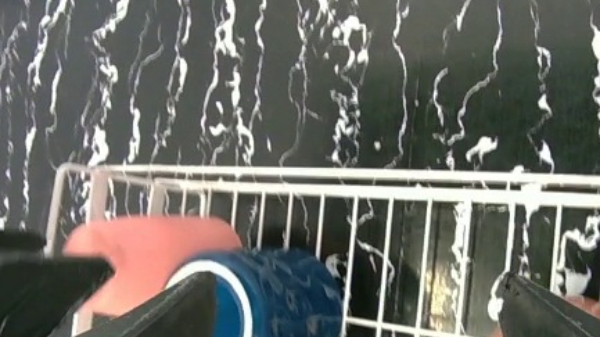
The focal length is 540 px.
[request] Check which is nearer my gripper tips — the blue mug or the rack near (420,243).
[reply] The blue mug
[request] How much lateral travel brings the tool tip in line with the pink cup near (147,247)? (Unit: centimeters)
[reply] 13.0 cm left
[request] Estimate depth: the pink cup near (147,247). (Unit: centimeters)
[reply] About 33.5 cm
